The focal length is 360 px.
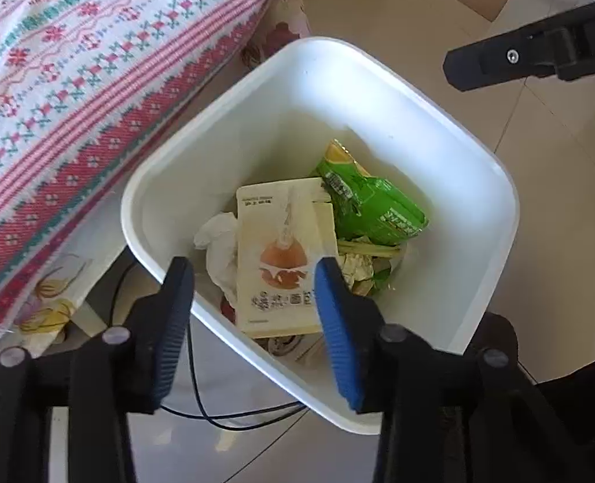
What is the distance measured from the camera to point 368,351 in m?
0.080

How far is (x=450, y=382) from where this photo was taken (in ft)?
0.241

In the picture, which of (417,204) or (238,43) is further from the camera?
(417,204)

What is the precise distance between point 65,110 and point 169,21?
77 mm

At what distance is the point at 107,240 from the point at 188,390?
10.41 inches

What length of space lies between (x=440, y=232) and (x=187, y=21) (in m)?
0.285

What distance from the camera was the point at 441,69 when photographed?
24.88 inches

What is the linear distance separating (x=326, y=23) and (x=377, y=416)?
26.49 inches

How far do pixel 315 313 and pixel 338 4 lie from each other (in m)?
0.655

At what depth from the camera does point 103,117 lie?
14.7cm

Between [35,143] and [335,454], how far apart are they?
470 mm

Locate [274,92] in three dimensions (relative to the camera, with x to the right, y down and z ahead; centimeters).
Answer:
(-1.7, -11.3, 25.4)

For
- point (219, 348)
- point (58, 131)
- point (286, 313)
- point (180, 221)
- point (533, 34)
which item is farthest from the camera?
point (219, 348)

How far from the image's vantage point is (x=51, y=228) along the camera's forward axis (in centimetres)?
14.9

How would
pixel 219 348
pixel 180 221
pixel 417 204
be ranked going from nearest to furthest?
pixel 180 221, pixel 417 204, pixel 219 348

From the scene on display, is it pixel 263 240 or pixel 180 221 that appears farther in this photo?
pixel 263 240

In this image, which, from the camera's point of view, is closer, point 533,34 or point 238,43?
point 533,34

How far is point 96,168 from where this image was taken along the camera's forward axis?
0.510ft

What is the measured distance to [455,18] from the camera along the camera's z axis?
27.92 inches

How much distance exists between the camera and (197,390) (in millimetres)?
398

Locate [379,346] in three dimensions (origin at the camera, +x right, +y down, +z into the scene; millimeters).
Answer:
(20, 26, 81)

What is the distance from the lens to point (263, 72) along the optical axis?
8.92 inches

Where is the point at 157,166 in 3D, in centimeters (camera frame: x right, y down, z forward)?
(-8.2, -4.2, 19.3)
